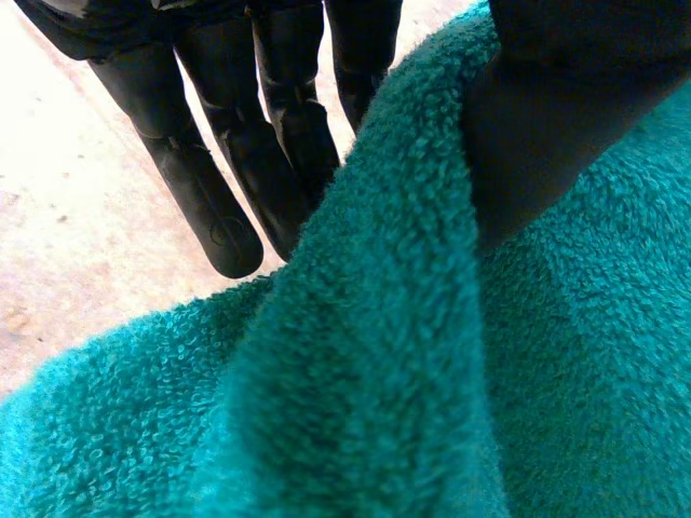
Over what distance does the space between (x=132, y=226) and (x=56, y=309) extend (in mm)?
143

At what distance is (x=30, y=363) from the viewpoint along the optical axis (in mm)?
523

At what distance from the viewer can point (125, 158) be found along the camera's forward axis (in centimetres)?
60.4

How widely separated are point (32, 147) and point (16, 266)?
0.163 m

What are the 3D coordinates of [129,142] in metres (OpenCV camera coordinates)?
(-0.315, -0.173, 0.609)

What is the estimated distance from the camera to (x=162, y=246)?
60.0 cm

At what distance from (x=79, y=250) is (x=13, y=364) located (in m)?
0.158

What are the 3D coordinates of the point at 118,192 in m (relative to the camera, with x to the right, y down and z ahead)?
(-0.321, -0.099, 0.593)

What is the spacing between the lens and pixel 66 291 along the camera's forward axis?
21.67 inches

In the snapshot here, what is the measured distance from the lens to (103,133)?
1.967ft

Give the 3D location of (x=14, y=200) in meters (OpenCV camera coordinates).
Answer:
(-0.434, -0.082, 0.549)

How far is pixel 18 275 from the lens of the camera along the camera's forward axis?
0.536 meters

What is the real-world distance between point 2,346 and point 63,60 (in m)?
0.401

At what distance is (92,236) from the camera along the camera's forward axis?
0.572 m

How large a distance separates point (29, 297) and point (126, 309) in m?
0.114

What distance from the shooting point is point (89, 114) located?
59.7cm

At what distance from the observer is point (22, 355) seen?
523 millimetres
